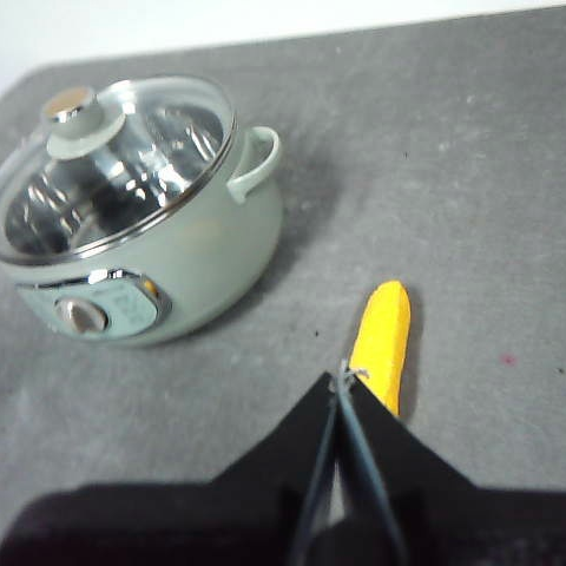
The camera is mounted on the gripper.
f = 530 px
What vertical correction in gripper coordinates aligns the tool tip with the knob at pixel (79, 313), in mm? 99 millimeters down
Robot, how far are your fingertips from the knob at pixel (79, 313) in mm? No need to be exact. 343 millimeters
